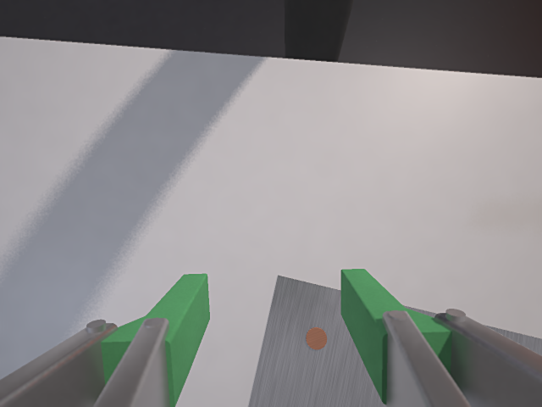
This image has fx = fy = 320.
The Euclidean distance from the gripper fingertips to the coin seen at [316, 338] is eighteen centimetres.
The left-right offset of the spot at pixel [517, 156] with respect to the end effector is twenty-three centimetres to the right.
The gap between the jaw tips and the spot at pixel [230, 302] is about eighteen centimetres.
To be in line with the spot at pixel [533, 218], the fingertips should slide twenty-four centimetres to the right.
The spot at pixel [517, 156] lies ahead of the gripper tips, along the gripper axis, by eighteen centimetres.
